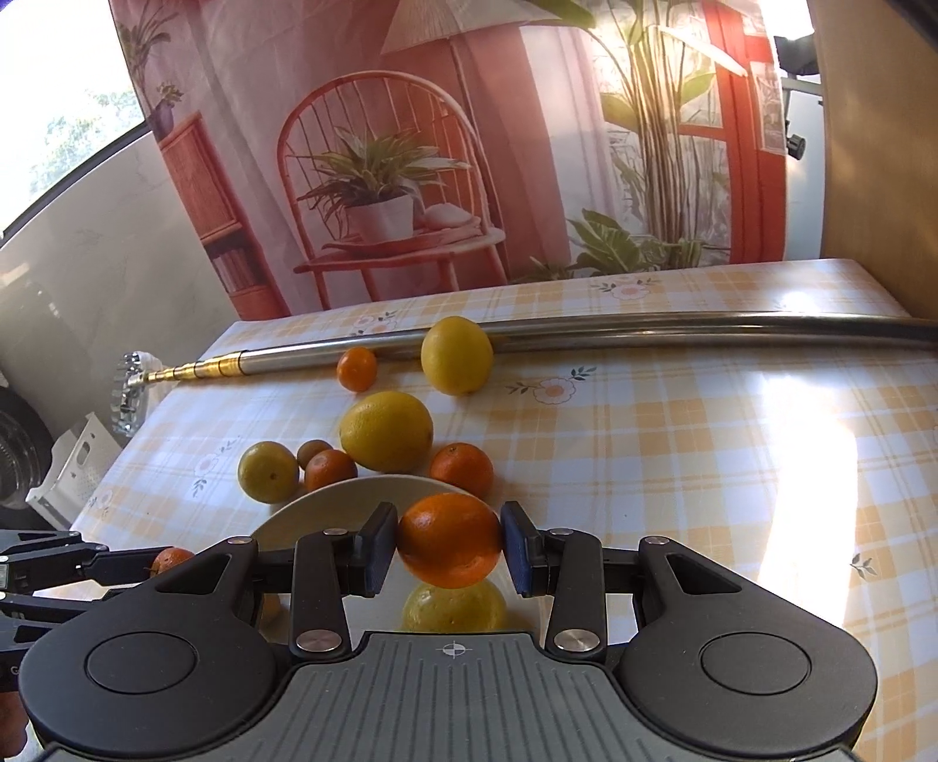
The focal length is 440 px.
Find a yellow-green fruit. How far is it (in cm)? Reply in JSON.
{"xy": [457, 347], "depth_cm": 31.3}
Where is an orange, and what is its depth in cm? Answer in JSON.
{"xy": [447, 536], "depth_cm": 12.2}
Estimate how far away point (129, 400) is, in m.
0.592
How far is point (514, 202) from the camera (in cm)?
67.3
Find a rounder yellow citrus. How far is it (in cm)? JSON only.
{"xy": [476, 606], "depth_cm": 16.9}
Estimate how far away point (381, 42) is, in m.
0.512
